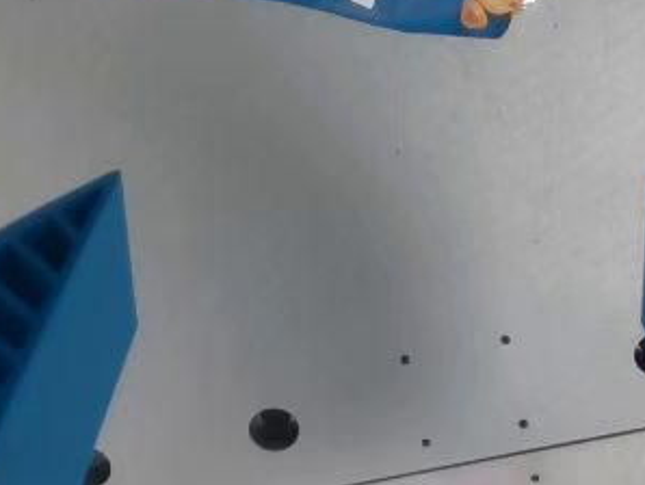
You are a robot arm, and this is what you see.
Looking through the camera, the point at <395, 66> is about 0.413 m away.
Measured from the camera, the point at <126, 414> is 0.475 m away.
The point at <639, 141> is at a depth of 0.422 m.
